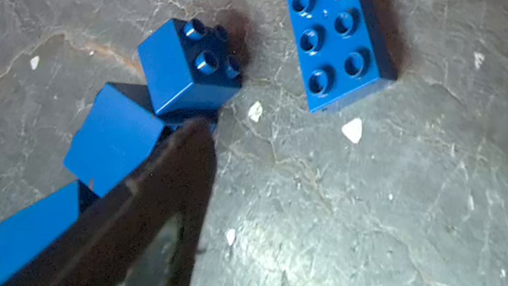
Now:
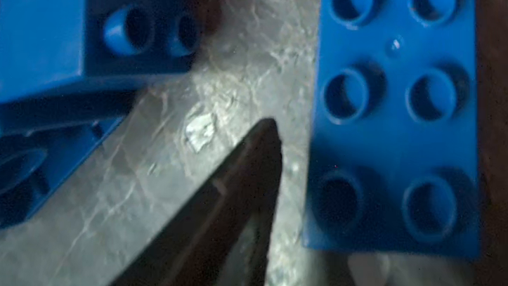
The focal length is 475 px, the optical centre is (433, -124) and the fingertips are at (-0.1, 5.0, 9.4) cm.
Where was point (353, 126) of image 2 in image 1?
[315, 52]
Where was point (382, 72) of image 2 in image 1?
[322, 25]
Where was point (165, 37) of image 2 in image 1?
[224, 65]
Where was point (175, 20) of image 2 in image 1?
[226, 57]
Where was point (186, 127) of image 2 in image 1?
[248, 114]
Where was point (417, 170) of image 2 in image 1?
[344, 54]
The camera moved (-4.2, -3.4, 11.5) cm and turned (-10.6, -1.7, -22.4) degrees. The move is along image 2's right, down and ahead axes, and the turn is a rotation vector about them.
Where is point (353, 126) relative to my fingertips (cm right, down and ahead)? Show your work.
Same point in image 1: (315, 52)
Lens distortion: small
Without the rotation = (315, 52) rotated by (10.6, 1.7, 22.4) degrees = (295, -93)
Parallax in y = -93 - 126 = -219 px
Pixels from centre = -93 - (-124) = 31 px
Depth = (focal length × move down - pixels from centre × move ahead) / parallax = (475 × (-3.4) - 31 × 11.5) / (-219) = (-1615 - 356.5) / (-219) = -1971.5 / (-219) = 9.0 cm
Right of the camera ≈ -1.5 cm
Down from the camera ≈ 4.4 cm
From the fingertips = (right, down, depth) - fingertips = (-1.5, 4.4, 9.0) - (-0.1, 5.0, 9.4) = (-1.4, -0.6, -0.4) cm
Between the fingers? yes
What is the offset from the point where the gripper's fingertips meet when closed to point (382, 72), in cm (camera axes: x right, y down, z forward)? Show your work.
Same point in image 1: (322, 25)
Lens distortion: small
Without the rotation = (322, 25) rotated by (10.6, 1.7, 22.4) degrees = (310, -114)
Parallax in y = -114 - 72 = -186 px
Pixels from centre = -114 - (-124) = 10 px
Depth = (focal length × move down - pixels from centre × move ahead) / parallax = (475 × (-3.4) - 10 × 11.5) / (-186) = (-1615 - 115) / (-186) = -1730 / (-186) = 9.3 cm
Right of the camera ≈ -1.0 cm
Down from the camera ≈ 3.6 cm
From the fingertips = (right, down, depth) - fingertips = (-1.0, 3.6, 9.3) - (-0.1, 5.0, 9.4) = (-0.9, -1.4, -0.1) cm
Between the fingers? maybe
